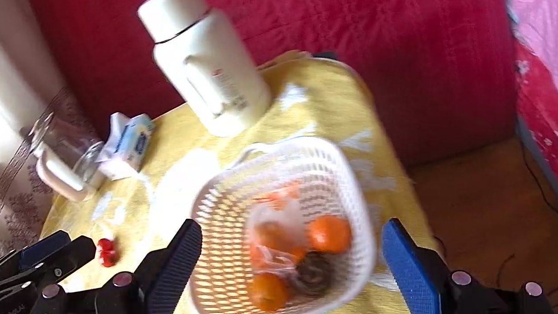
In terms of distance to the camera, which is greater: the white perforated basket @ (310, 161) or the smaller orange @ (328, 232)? I'd go with the white perforated basket.
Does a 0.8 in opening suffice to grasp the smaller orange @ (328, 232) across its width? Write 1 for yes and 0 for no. 0
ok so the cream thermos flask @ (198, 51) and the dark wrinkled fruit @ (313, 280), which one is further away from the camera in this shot I think the cream thermos flask.
